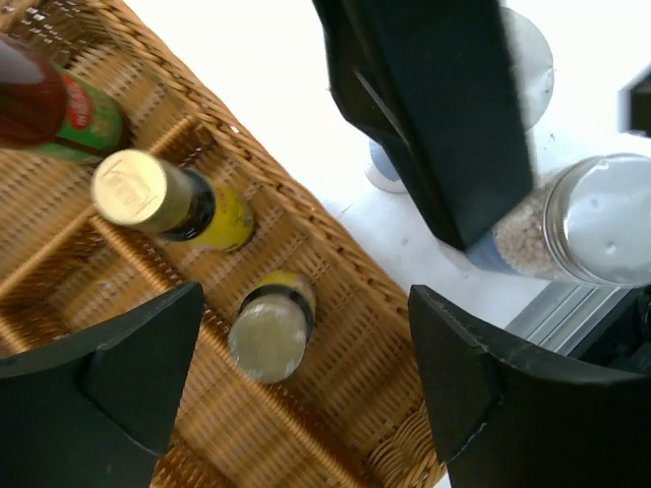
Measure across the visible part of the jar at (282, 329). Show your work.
True size: about 2.7 cm
Opposite edges: (240, 311), (308, 341)
Apparent size = sqrt((308 - 240)^2 + (341 - 311)^2) = 74 px
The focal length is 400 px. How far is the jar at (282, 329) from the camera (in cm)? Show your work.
Distance from the camera = focal length * true size / apparent size = 400 * 2.7 / 74 = 14.6 cm
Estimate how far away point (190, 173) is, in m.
0.183
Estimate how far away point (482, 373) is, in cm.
8.2
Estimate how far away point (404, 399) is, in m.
0.300
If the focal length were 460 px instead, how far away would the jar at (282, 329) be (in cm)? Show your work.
Distance from the camera = focal length * true size / apparent size = 460 * 2.7 / 74 = 16.8 cm
